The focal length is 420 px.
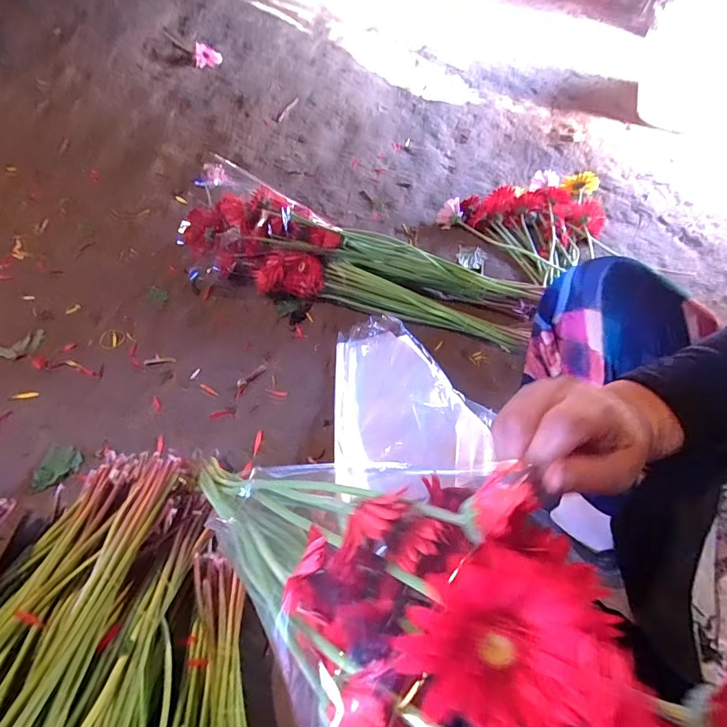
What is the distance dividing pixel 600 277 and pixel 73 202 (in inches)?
46.27

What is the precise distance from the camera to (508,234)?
3.405ft

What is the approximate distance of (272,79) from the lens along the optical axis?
1392 mm

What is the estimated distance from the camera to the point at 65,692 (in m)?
0.429

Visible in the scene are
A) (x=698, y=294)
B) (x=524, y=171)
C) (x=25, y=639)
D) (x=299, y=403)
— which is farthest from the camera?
(x=524, y=171)

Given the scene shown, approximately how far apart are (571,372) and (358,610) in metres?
0.311

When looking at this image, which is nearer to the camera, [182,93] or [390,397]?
[390,397]

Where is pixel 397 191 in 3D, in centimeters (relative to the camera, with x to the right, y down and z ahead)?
(9.3, -46.9, 113.9)

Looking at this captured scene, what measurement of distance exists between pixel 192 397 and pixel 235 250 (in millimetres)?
309

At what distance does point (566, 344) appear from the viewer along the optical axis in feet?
1.362

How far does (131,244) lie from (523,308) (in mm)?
891

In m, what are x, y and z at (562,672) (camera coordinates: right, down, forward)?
(0.075, 0.117, 0.158)

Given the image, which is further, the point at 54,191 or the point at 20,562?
the point at 54,191

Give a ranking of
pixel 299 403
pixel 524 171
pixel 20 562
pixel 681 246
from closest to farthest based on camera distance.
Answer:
1. pixel 20 562
2. pixel 299 403
3. pixel 681 246
4. pixel 524 171

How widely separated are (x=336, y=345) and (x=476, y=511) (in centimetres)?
63.2

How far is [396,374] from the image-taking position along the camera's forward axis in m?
0.784

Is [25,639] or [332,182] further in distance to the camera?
[332,182]

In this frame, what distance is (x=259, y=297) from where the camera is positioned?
2.867ft

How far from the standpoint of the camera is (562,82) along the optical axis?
1709 mm

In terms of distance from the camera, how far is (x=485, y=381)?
801 mm

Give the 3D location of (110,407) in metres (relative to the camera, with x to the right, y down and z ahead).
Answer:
(-0.449, 0.079, 0.740)

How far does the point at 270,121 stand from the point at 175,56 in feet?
1.931

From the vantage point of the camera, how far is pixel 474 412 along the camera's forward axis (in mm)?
743
